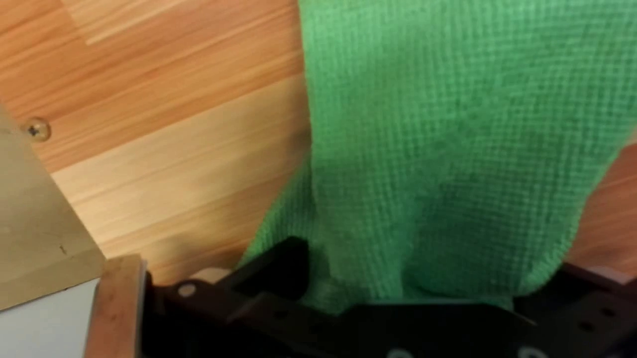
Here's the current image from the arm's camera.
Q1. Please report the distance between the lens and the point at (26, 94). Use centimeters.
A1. 12.5 cm.

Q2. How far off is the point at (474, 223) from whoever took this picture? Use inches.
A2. 4.0 in.

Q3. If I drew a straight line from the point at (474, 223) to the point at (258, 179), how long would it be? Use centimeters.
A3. 7.4 cm.

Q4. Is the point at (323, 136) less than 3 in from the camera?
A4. No.

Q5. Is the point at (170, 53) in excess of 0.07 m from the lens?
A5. Yes.

